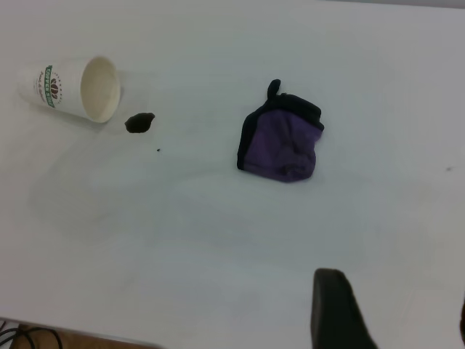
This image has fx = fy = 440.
is the rag at column 282, row 142 over 68mm wide
Answer yes or no.
Yes
is the stain at column 139, row 122 over 20mm wide
Answer yes or no.
Yes
depth of the cup at column 73, row 87
562mm
Please give distance of the rag at column 282, row 142 from the cup at column 73, row 87.
272mm
